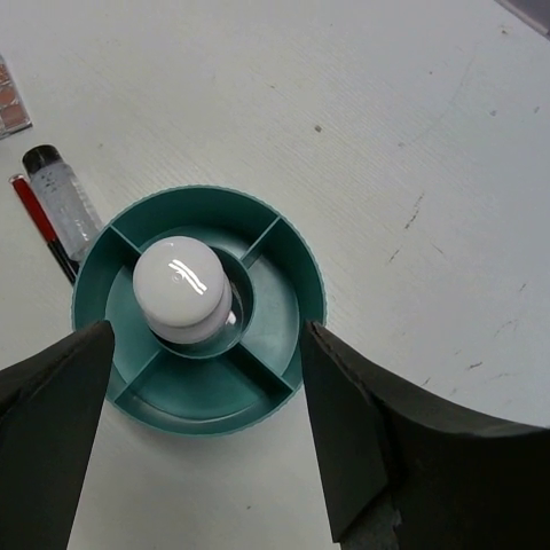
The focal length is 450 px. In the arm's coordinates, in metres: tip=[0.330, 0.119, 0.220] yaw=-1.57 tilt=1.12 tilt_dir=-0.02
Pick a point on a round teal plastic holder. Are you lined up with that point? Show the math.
Round teal plastic holder: at (215, 386)
Where the gripper would land if lowered straight down: (207, 352)
Offset right in the image: about 0.006 m
Offset up in the image: about -0.017 m
Image right, in the arm's axes = (cos(yaw), sin(yaw)) = (cos(-1.57), sin(-1.57)) = (0.001, -1.000)
Image up, in the arm's axes = (-sin(yaw), cos(yaw)) = (1.000, 0.001)
Move = offset right * image right + offset up * image up = 0.006 * (0.001, -1.000) + (-0.017) * (1.000, 0.001) = (-0.017, -0.006) m
Target = tip + move = (0.330, 0.119) + (-0.017, -0.006) = (0.313, 0.113) m
Length of the move = sqrt((-0.017)^2 + (-0.006)^2) = 0.018 m
Lined up (within 0.02 m)? 0.018 < 0.02, so yes
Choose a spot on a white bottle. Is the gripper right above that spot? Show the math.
White bottle: at (72, 217)
Where the gripper would land if lowered straight down: (207, 352)
Offset right in the image: about -0.103 m
Offset up in the image: about 0.105 m
Image right, in the arm's axes = (cos(yaw), sin(yaw)) = (cos(-1.57), sin(-1.57)) = (0.001, -1.000)
Image up, in the arm's axes = (-sin(yaw), cos(yaw)) = (1.000, 0.001)
Move = offset right * image right + offset up * image up = -0.103 * (0.001, -1.000) + 0.105 * (1.000, 0.001) = (0.105, 0.103) m
Target = tip + move = (0.330, 0.119) + (0.105, 0.103) = (0.435, 0.222) m
Length of the move = sqrt(0.105^2 + 0.103^2) = 0.147 m
Lined up (within 0.02 m)? 0.147 >= 0.02, so no
